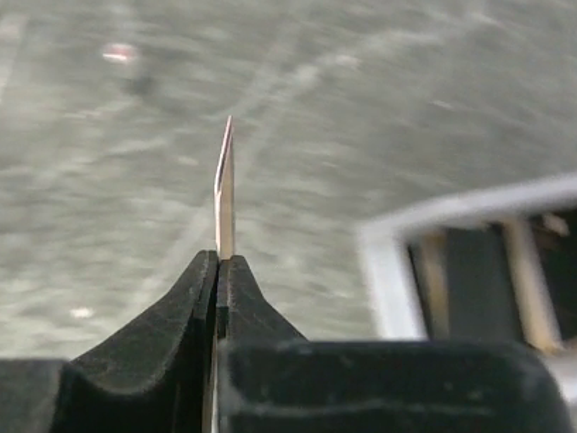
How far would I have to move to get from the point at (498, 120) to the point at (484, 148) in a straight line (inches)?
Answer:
1.0 in
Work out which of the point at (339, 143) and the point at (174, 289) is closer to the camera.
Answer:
the point at (174, 289)
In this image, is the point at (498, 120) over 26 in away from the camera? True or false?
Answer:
false
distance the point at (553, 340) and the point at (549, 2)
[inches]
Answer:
10.0 in
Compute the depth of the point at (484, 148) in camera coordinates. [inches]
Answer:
16.2 in
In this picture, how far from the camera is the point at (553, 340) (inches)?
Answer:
14.4 in
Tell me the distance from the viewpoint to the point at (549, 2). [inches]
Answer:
17.0 in
